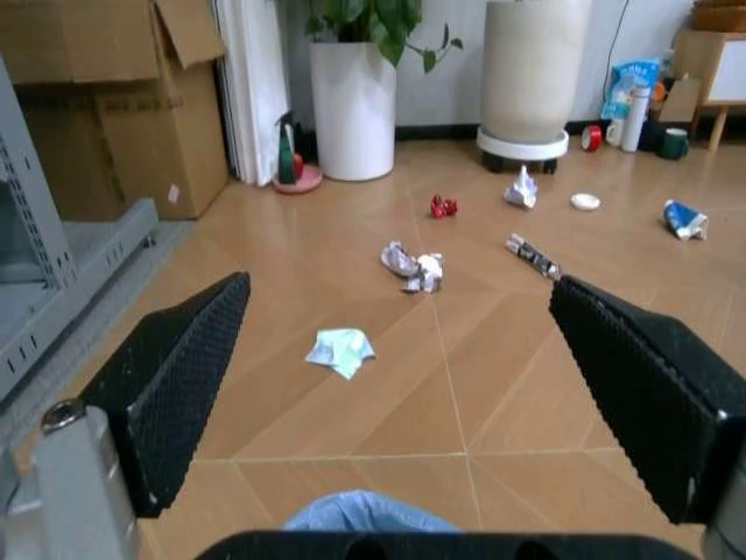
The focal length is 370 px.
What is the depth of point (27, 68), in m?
1.138
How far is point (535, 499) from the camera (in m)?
0.579
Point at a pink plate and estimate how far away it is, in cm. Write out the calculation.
Position in the image: (311, 175)
Endpoints: (277, 190), (320, 172)
Span in the image = sqrt((320 - 277)**2 + (190 - 172)**2) = 47 px
Actual span ~ 20.6 cm
Depth = focal length * actual span / span in the image = 370 * 20.6 / 47 = 162.2 cm
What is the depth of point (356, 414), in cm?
70.9
